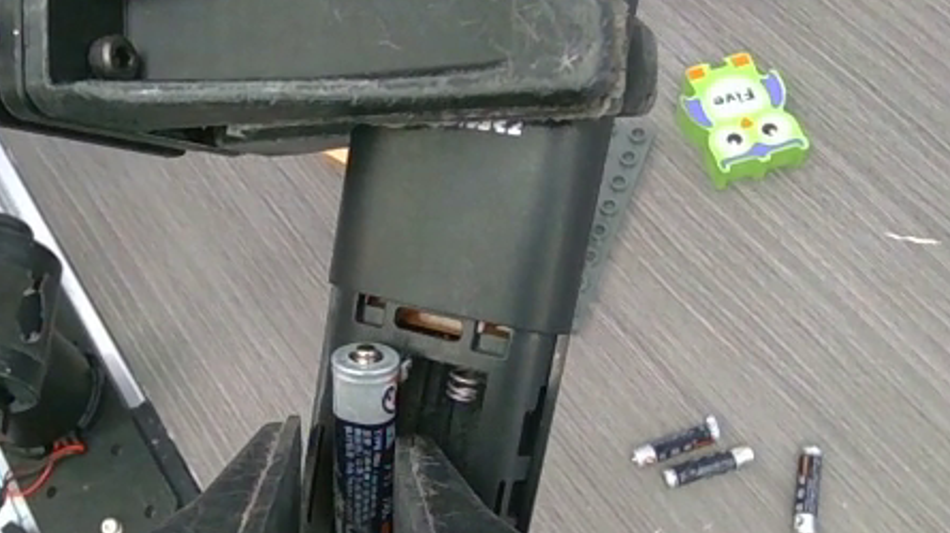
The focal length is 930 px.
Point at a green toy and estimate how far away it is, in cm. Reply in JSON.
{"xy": [750, 139], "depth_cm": 48.2}
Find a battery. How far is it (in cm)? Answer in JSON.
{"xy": [366, 363], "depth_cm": 13.5}
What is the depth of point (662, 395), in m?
0.457
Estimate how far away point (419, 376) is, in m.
0.141
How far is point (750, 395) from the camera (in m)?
0.450
